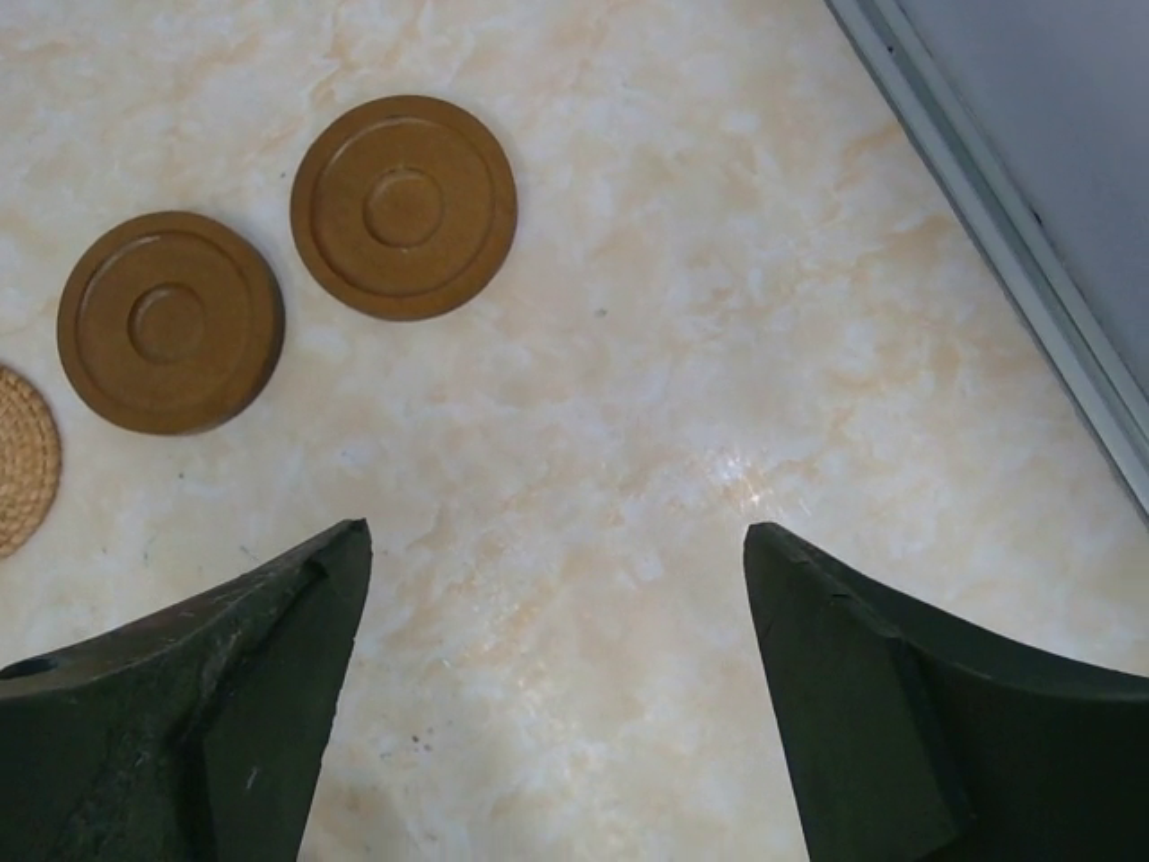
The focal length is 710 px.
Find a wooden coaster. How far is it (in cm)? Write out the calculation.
Position in the image: (404, 205)
Edge pixels: (291, 207), (516, 207)
Size in pixels = 516 - 291 = 225 px
Actual size ≈ 10.9 cm
Distance = focal length * actual size / size in pixels = 710 * 10.9 / 225 = 34.4 cm
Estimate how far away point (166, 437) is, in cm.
34.2
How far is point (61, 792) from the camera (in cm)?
5.9
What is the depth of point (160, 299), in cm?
34.0
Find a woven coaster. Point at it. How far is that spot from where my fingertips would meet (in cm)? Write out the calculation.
Where the fingertips would meet: pixel (556, 532), depth ≈ 14.9 cm
Woven coaster: pixel (29, 440), depth ≈ 34.1 cm
Forward = object depth - fingertip depth = 34.1 - 14.9 = 19.2 cm
Right of the fingertips ≈ -26.3 cm
Down from the fingertips ≈ -1.8 cm
Distance = sqrt(forward^2 + right^2 + down^2) = sqrt(19.2^2 + (-26.3)^2 + (-1.8)^2) = 32.6 cm
